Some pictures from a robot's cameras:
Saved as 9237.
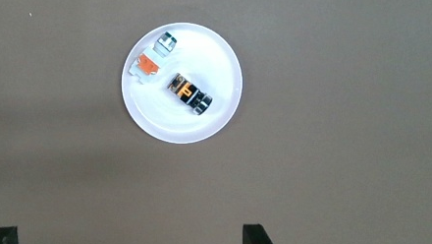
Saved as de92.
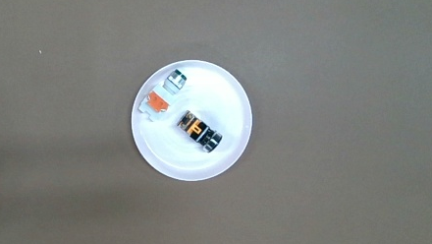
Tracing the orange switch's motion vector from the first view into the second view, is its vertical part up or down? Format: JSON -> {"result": "down"}
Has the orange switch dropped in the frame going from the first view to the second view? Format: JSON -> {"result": "yes"}
